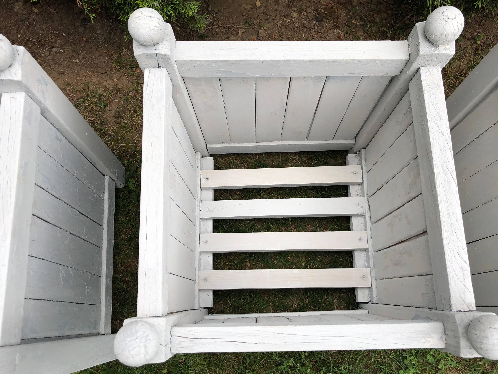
gripper aperture needed for the vertical wooden slat at column 155, row 195?
[A] 5 centimeters
[B] 8 centimeters
A
The horizontal wood plank at column 306, row 336 — how long is it?
[A] 28 centimeters
[B] 44 centimeters
B
How long is it, the vertical wooden slat at column 155, row 195?
[A] 42 centimeters
[B] 24 centimeters
A
